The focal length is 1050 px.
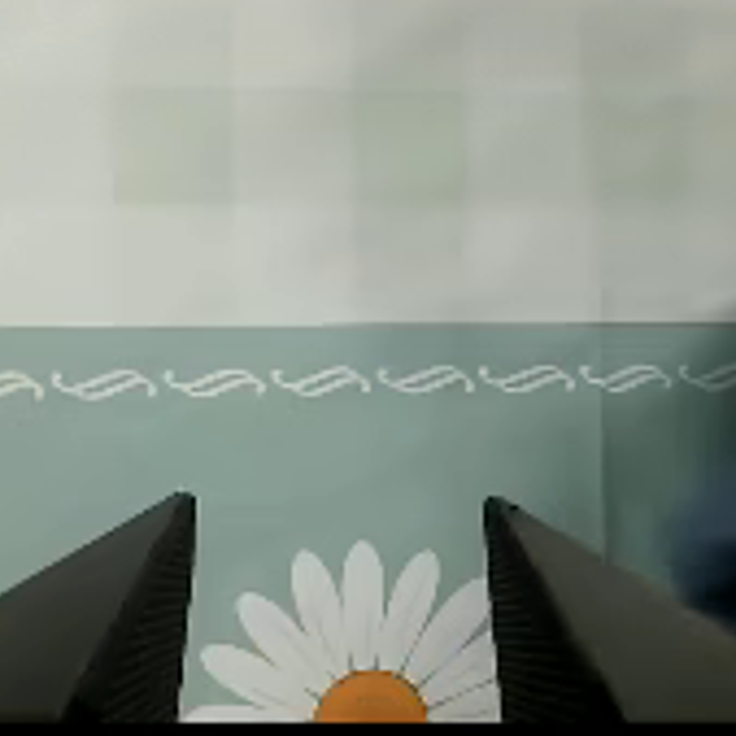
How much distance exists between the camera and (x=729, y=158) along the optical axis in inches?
14.14

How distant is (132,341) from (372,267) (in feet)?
0.264

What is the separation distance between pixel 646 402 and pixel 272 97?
160 mm

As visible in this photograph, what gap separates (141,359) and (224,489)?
0.161ft

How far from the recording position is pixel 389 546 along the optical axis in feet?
1.108

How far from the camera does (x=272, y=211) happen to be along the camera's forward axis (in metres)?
0.338

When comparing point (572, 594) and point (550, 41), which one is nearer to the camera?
point (572, 594)

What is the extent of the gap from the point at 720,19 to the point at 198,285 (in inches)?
7.88

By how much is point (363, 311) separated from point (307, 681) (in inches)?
4.72

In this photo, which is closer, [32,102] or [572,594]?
[572,594]

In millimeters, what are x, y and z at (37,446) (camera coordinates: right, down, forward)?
(-103, 24, 325)

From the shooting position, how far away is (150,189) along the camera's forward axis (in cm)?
33.3

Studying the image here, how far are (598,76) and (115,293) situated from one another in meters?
0.176

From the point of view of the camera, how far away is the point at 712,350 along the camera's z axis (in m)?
0.355

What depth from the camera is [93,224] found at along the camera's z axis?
33.0cm

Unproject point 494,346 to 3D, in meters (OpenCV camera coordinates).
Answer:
(0.042, -0.007, 0.346)

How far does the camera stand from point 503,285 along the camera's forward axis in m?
0.347

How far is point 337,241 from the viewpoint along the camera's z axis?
340 mm

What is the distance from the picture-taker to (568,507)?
34.6 cm

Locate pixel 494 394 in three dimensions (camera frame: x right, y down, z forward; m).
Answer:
(0.042, 0.009, 0.345)
